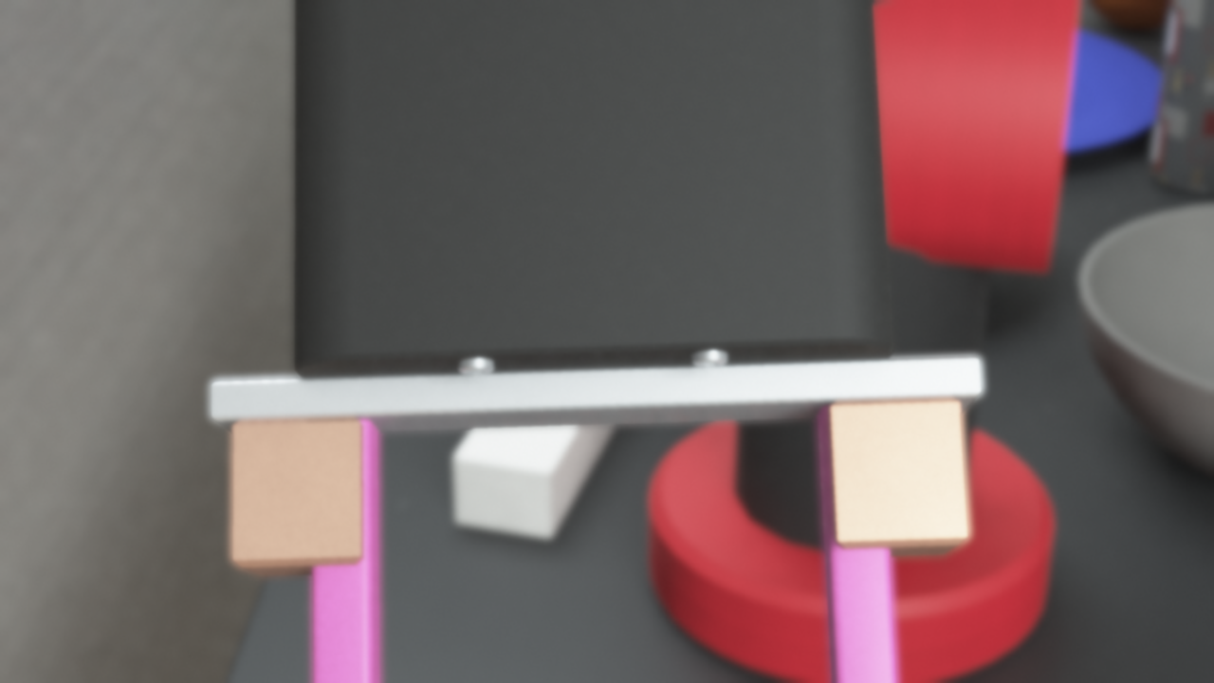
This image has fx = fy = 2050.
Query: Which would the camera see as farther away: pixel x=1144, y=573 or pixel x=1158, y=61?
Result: My answer is pixel x=1158, y=61.
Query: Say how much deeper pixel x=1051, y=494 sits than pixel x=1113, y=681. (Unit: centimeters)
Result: Pixel x=1051, y=494 is farther by 10.3 centimetres.
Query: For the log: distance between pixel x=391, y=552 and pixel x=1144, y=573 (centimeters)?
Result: 27.3 centimetres
